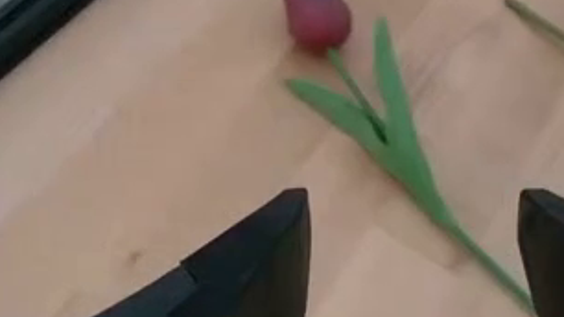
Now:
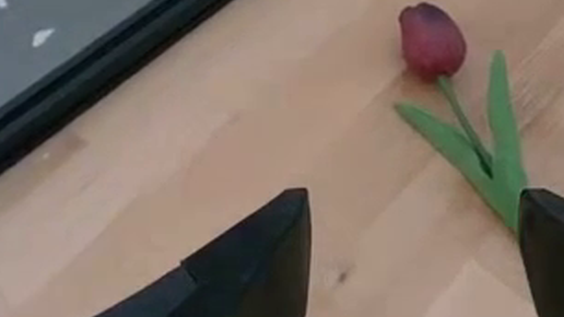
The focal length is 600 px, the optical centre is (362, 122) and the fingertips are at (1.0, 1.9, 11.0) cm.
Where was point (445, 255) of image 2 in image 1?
[349, 225]
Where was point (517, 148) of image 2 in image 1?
[408, 113]
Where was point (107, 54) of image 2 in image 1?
out of view
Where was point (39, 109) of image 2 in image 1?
out of view
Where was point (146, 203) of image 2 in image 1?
[31, 212]
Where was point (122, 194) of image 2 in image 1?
[3, 205]
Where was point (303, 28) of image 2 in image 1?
[186, 10]
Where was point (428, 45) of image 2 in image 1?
[314, 18]
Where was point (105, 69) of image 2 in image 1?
out of view
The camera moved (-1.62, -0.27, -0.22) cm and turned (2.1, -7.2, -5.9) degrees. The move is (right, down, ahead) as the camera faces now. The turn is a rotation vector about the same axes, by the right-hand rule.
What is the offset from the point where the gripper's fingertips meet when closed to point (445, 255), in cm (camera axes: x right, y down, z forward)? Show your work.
Same point in image 1: (349, 225)
Lens distortion: small
Corrected for the turn = (349, 225) rotated by (-2.1, 7.2, 5.9) degrees = (413, 250)
Disparity in x = 413 − 445 = -32 px
Pixels from centre = 413 − 362 = 51 px
Depth = (focal length × move right − pixels from centre × move ahead) ÷ disparity = (600 × (-1.62) − 51 × (-0.22)) ÷ (-32) = (-972 − (-11.22)) ÷ (-32) = -960.78 ÷ (-32) = 30.0 cm
Right of the camera = (x − centre x) × depth ÷ focal length = (445 − 362) × 30.0 ÷ 600 = 4.2 cm
Down from the camera = (y − centre y) × depth ÷ focal length = (255 − 122) × 30.0 ÷ 600 = 6.7 cm
From the fingertips = (right, down, depth) − fingertips = (4.2, 6.7, 30.0) − (1.0, 1.9, 11.0) = (3.2, 4.8, 19.0) cm
Between the fingers? no
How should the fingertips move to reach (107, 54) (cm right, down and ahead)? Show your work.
Same point in image 1: out of view, so can't triangulate
Depth by eye ≈ 32.7 cm
Right of the camera = (x − centre x) × depth ÷ focal length = (107 − 362) × 32.7 ÷ 600 = -13.9 cm
Down from the camera = (y − centre y) × depth ÷ focal length = (54 − 122) × 32.7 ÷ 600 = -3.7 cm
From the fingertips = (right, down, depth) − fingertips = (-13.9, -3.7, 32.7) − (1.0, 1.9, 11.0) = (-14.9, -5.6, 21.7) cm
Between the fingers? no
